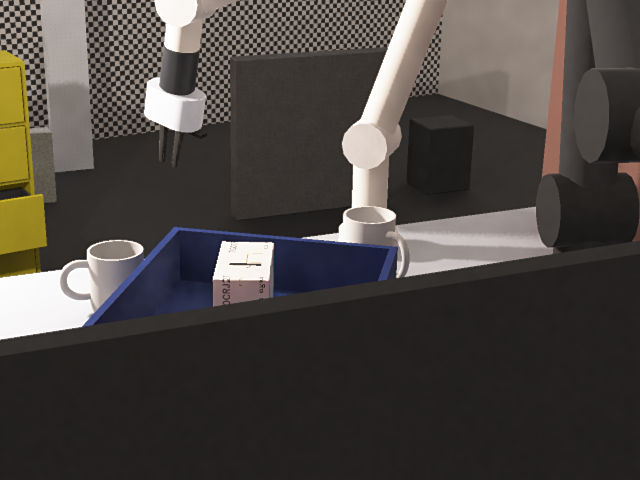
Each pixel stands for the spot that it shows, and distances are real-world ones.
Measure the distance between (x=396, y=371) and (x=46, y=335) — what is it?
0.214 m

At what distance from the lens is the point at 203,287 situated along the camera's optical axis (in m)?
1.420

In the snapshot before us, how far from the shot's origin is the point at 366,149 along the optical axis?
4.864 feet

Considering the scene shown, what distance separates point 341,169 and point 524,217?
223.2cm

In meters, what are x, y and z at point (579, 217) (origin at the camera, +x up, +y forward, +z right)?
(0.025, 1.200, 0.291)

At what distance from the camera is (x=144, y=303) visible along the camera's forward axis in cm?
130.3

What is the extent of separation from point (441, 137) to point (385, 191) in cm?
259.9

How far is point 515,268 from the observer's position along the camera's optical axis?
681 millimetres

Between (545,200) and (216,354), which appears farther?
(545,200)

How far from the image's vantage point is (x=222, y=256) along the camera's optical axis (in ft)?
4.338

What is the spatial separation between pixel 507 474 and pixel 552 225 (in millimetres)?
542

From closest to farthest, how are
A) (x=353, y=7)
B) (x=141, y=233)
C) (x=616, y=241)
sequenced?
(x=616, y=241) → (x=141, y=233) → (x=353, y=7)

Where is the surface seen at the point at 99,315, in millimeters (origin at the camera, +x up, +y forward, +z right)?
(-82, 1164, -240)

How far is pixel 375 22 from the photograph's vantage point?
5.398 metres

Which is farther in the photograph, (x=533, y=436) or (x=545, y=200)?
(x=545, y=200)

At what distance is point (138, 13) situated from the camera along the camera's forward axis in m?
4.699

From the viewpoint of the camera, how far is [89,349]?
573 mm
